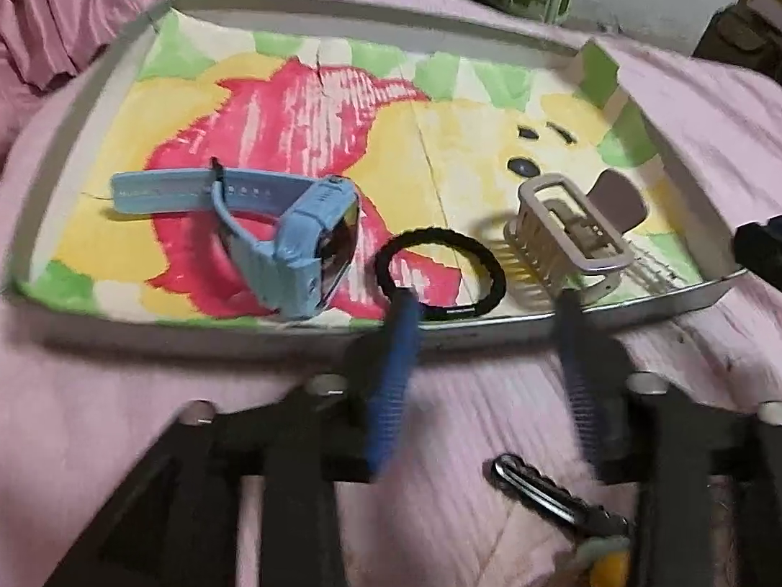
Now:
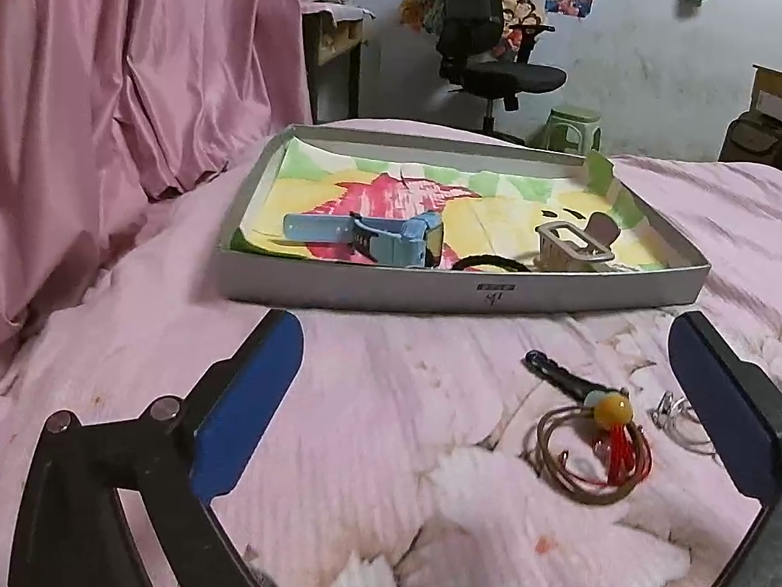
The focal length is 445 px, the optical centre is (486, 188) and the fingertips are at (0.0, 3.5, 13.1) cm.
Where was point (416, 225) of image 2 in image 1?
[302, 227]
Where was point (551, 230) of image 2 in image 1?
[539, 198]
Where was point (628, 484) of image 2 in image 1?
out of view
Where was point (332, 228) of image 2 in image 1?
[187, 190]
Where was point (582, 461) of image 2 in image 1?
out of view
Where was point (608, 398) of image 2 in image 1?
[609, 554]
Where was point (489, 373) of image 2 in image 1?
[433, 512]
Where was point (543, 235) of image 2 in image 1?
[525, 205]
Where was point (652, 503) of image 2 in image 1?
out of view
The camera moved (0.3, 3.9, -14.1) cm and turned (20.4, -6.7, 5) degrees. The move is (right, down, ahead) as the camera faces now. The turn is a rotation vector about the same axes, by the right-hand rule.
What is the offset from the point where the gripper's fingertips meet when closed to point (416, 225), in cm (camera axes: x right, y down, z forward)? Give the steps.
Same point in image 1: (302, 227)
Lens distortion: small
Corrected for the turn = (302, 227) rotated by (-20.4, 6.7, -5) degrees = (356, 409)
Disparity in y = 409 - 225 = 184 px
Pixels from centre = 409 - 188 = 221 px
Depth = (focal length * move down - pixels from centre * move ahead) / disparity = (445 * 3.9 - 221 * (-14.1)) / 184 = (1735.5 - (-3116.1)) / 184 = 4851.6 / 184 = 26.4 cm
Right of the camera = (x - centre x) * depth / focal length = (416 - 486) * 26.4 / 445 = -4.2 cm
Down from the camera = (y - centre y) * depth / focal length = (225 - 188) * 26.4 / 445 = 2.2 cm
From the fingertips = (right, down, depth) - fingertips = (-4.2, 2.2, 26.4) - (0.0, 3.5, 13.1) = (-4.2, -1.3, 13.3) cm
Is that point where the fingertips would close? no
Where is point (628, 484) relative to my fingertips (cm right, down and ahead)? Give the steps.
Same point in image 1: out of view, so can't triangulate
Estimated depth ≈ 14.6 cm
Right of the camera ≈ 5.9 cm
Down from the camera ≈ 12.2 cm
From the fingertips = (right, down, depth) - fingertips = (5.9, 12.2, 14.6) - (0.0, 3.5, 13.1) = (5.9, 8.7, 1.5) cm
Is that point where the fingertips would close? no
